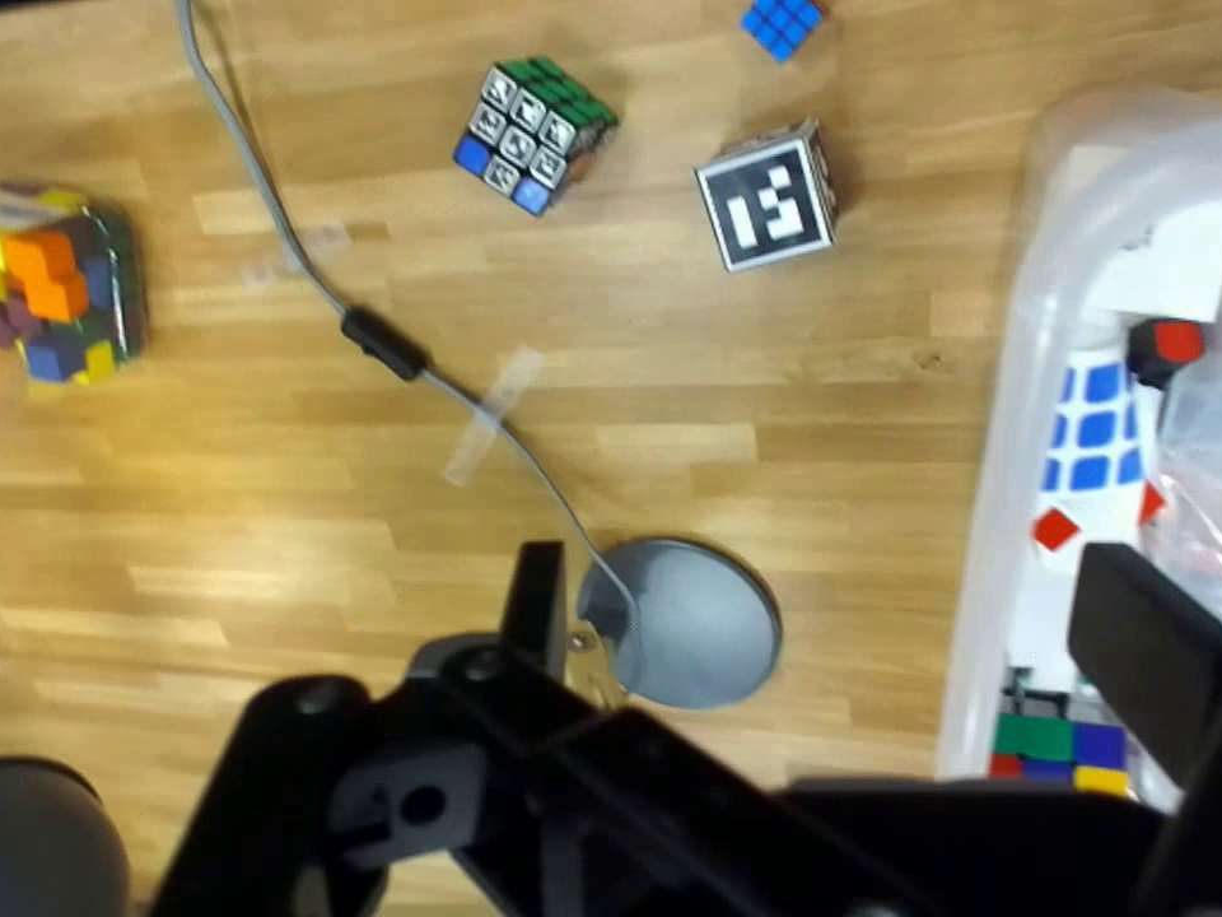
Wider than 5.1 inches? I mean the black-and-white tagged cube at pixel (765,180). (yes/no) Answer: no
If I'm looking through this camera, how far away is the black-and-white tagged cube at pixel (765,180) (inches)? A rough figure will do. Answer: 18 inches
